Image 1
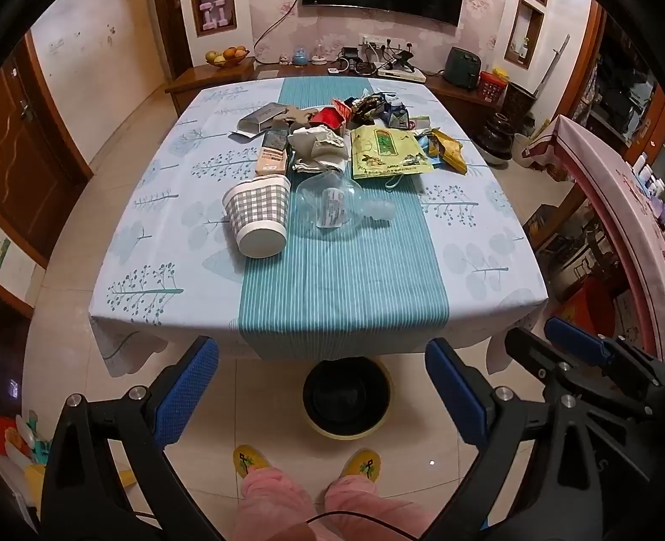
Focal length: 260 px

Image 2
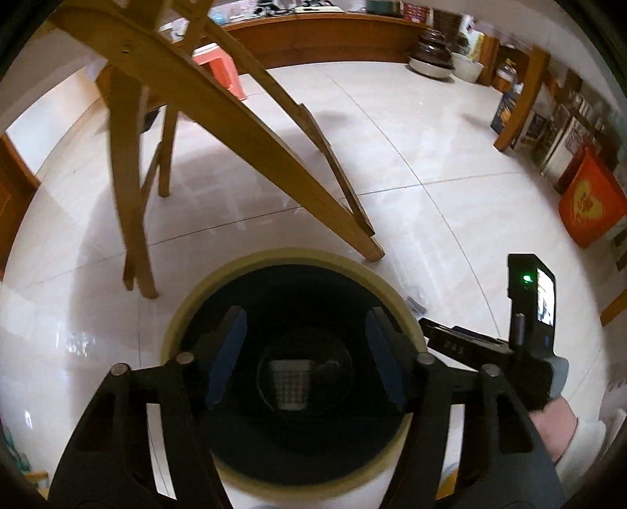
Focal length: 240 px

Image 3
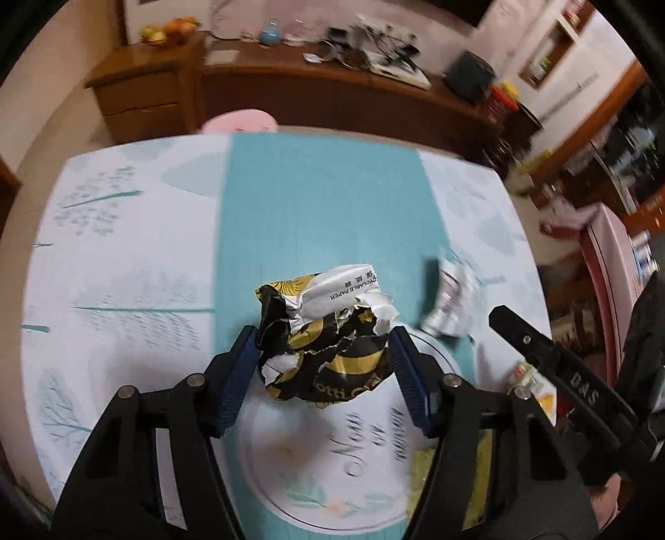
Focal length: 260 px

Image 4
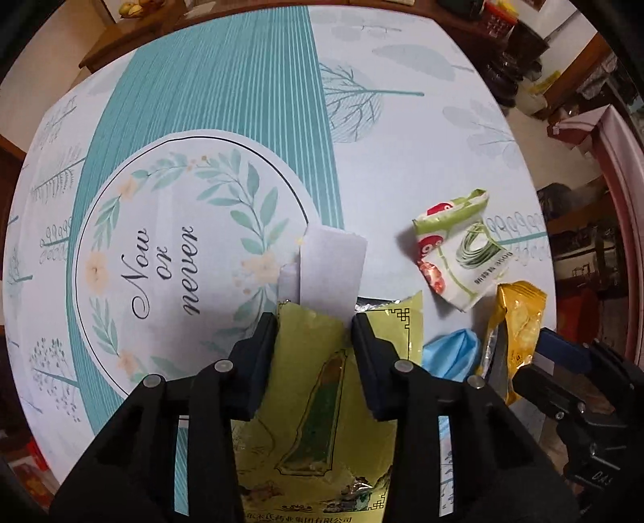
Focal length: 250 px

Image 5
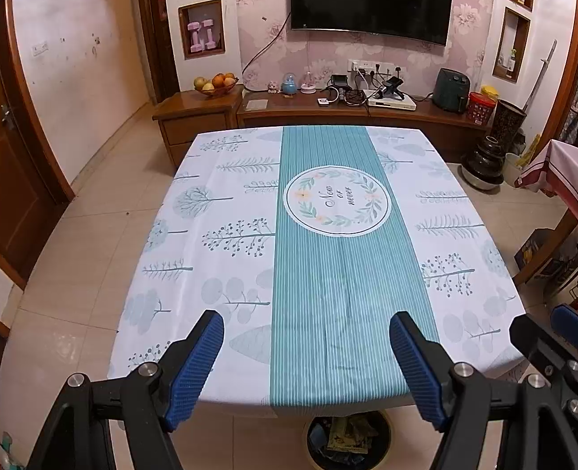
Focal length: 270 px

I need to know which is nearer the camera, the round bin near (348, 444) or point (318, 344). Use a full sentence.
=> Between the round bin near (348, 444) and point (318, 344), the one that comes first in depth is point (318, 344).
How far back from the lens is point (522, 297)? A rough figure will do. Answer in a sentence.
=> The distance between the camera and point (522, 297) comes out to 1086 millimeters.
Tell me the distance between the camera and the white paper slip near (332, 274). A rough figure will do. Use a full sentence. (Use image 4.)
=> From the look of it, the white paper slip near (332, 274) is 120 millimeters from the camera.
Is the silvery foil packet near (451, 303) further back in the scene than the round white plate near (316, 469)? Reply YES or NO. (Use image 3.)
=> YES
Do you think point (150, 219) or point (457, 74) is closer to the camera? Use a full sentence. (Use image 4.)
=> Of the two, point (150, 219) and point (457, 74), the one nearest the camera is point (150, 219).
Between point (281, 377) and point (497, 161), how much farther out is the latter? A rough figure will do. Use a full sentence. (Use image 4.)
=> Taking point (281, 377) as the reference, point (497, 161) is farther away by 64 millimeters.
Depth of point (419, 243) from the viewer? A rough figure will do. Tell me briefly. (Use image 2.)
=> Point (419, 243) appears at a camera distance of 547 millimeters.
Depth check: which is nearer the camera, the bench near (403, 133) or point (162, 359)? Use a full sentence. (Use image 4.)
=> When the bench near (403, 133) and point (162, 359) are compared by distance to the camera, the closer is point (162, 359).
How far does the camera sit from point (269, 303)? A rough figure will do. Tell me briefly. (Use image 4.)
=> The photo places point (269, 303) at a depth of 140 millimeters.
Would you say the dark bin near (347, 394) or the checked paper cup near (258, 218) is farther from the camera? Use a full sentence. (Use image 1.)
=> Of the dark bin near (347, 394) and the checked paper cup near (258, 218), the more remote from the camera is the dark bin.
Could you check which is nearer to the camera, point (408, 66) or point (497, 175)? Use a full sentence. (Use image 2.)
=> Between point (408, 66) and point (497, 175), the lens is nearest to point (497, 175).
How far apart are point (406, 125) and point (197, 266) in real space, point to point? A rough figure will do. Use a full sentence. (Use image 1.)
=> Measured in 3D, the distance from point (406, 125) to point (197, 266) is 448 millimeters.
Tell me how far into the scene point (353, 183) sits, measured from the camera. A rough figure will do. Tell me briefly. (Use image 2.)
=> The photo places point (353, 183) at a depth of 656 millimeters.
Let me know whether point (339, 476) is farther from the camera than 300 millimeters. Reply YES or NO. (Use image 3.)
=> NO
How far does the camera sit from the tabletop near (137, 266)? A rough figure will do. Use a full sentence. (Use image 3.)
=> The photo places the tabletop near (137, 266) at a depth of 184 millimeters.
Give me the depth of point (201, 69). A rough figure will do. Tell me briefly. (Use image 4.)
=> Point (201, 69) sits 174 millimeters from the camera.
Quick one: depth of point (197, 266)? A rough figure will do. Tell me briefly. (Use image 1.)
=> The camera sees point (197, 266) at a depth of 299 millimeters.
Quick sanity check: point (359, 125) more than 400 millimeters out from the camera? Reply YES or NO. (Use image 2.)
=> YES
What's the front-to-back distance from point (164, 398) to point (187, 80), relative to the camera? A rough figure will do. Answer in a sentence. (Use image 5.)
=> The depth of point (187, 80) minus the depth of point (164, 398) comes out to 1765 millimeters.
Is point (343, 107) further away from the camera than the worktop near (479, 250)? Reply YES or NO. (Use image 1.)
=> YES
